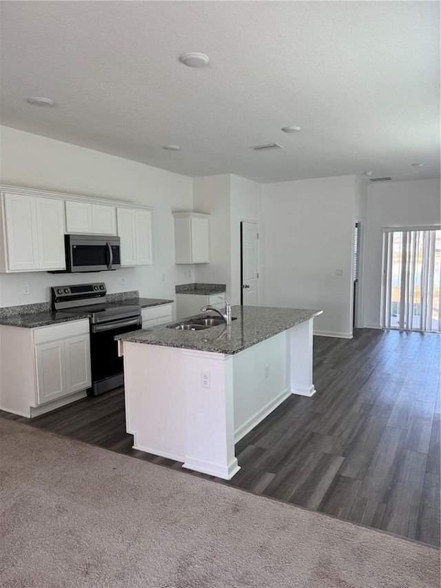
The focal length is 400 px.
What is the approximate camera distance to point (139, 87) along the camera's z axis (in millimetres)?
3020

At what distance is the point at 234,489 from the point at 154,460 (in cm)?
70

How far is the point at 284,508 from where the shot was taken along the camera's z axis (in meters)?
2.44

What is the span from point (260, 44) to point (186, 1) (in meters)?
0.59

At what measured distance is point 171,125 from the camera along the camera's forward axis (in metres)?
3.93

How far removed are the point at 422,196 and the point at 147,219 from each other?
5088mm

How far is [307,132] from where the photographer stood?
4.22m

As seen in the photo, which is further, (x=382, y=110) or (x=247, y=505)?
(x=382, y=110)

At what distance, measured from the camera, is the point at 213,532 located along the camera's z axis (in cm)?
224

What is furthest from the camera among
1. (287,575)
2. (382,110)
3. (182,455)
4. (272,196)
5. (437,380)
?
(272,196)

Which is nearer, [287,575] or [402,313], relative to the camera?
[287,575]

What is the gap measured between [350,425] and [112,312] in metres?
2.65

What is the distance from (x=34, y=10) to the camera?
6.80 feet

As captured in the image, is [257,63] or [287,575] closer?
[287,575]

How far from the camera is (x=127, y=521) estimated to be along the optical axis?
2.33 metres

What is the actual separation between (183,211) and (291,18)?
4596 mm

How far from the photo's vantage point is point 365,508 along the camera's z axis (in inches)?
96.4

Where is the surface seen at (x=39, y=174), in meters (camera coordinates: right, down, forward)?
(-1.92, -1.27, 4.30)

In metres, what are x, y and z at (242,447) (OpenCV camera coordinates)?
(0.17, 1.22, 3.24)

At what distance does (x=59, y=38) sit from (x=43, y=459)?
283 cm

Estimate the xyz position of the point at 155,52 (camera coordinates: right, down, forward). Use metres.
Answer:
(-0.40, -1.49, 2.49)

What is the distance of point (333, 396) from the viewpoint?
4301 mm

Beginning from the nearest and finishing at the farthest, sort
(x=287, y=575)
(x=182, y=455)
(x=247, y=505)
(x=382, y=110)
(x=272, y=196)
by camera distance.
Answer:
(x=287, y=575) → (x=247, y=505) → (x=182, y=455) → (x=382, y=110) → (x=272, y=196)
